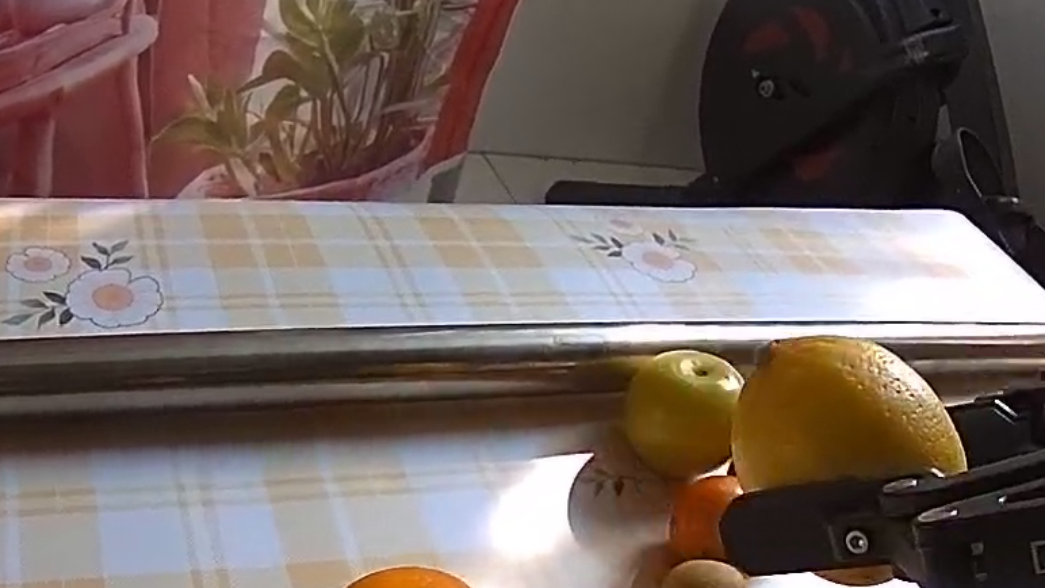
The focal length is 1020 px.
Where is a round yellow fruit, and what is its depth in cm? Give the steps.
Location: (682, 397)
Endpoints: (670, 477), (690, 349)
Size in pixels = √((690 − 670)² + (477 − 349)²) = 130 px
True size ≈ 4.8 cm
Depth = focal length × true size ÷ size in pixels = 1020 × 4.8 ÷ 130 = 37.7 cm
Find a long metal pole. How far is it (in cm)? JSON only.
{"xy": [270, 366], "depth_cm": 34.1}
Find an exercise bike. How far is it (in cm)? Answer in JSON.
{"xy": [848, 67], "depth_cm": 118.6}
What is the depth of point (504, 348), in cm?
37.1
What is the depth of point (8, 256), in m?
0.40
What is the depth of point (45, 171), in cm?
67.8
